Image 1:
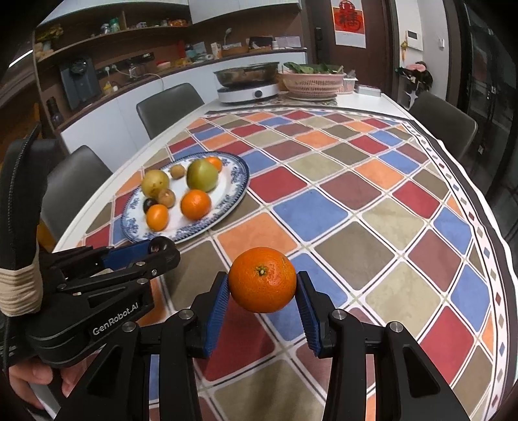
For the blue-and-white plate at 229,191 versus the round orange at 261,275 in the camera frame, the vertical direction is up.
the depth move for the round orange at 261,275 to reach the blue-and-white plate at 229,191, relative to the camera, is farther
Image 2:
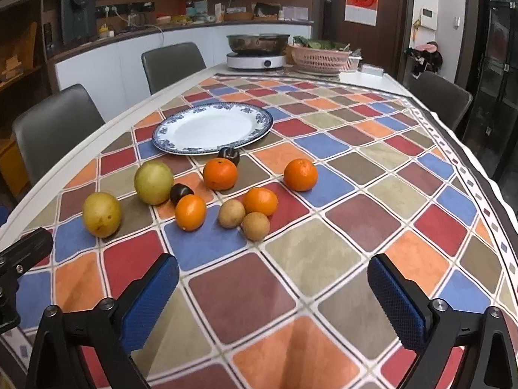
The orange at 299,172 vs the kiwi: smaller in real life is the kiwi.
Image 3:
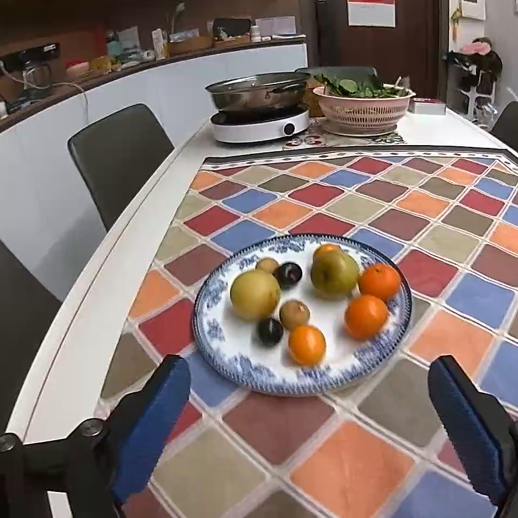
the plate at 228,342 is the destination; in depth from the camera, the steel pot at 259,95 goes closer
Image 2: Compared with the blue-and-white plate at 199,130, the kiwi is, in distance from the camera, closer.
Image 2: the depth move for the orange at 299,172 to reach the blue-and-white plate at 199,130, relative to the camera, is farther
